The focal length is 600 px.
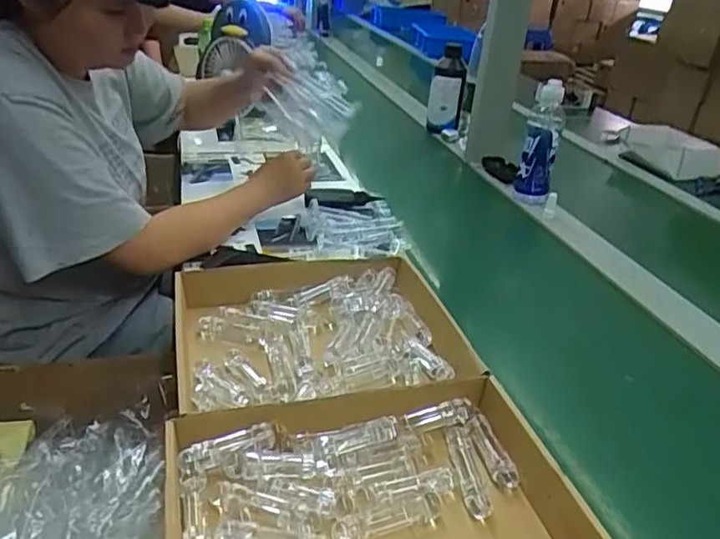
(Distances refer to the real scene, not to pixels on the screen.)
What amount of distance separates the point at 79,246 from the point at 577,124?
70.39 inches

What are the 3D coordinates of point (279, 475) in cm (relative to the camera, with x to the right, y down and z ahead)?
(-6.9, 17.6, 51.7)

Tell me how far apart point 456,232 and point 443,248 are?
6.1 cm

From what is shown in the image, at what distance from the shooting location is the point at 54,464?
2.573ft

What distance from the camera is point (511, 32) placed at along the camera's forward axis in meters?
1.29

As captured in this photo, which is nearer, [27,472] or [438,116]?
[27,472]

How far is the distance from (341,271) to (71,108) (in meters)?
0.40

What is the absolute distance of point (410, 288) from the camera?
80.8cm

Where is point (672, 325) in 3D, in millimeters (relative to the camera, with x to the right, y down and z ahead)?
(471, 85, 909)

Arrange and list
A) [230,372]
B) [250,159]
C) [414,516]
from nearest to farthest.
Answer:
[414,516], [230,372], [250,159]

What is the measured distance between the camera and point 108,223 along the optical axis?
800 millimetres

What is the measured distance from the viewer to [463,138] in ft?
5.05

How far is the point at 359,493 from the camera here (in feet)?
1.70

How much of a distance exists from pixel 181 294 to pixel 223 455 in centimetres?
31.0

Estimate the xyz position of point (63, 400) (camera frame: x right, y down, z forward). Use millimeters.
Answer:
(-413, 183, 839)

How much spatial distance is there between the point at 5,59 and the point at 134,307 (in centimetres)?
43.1

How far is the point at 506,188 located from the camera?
127.8 centimetres

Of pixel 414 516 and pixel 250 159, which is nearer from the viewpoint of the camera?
pixel 414 516

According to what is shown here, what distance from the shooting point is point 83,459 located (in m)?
0.81

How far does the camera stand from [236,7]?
1.49m

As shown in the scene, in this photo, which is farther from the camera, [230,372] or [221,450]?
[230,372]

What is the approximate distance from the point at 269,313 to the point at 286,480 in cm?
26.9

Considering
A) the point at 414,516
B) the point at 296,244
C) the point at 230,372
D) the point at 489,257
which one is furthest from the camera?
the point at 489,257
